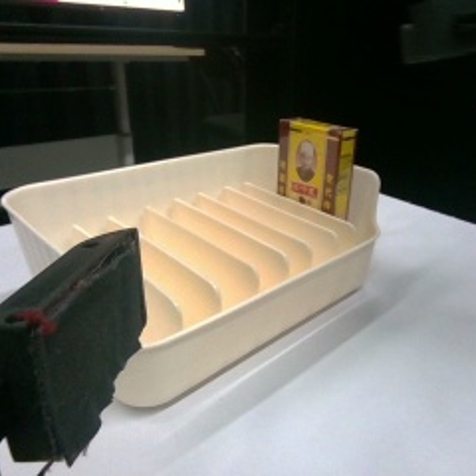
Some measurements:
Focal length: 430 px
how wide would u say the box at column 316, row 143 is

0.061 m

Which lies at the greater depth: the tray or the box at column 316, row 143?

The box

